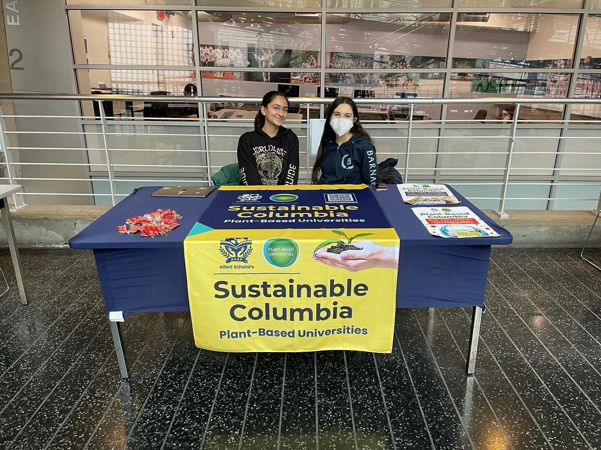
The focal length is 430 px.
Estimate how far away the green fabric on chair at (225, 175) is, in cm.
305.5
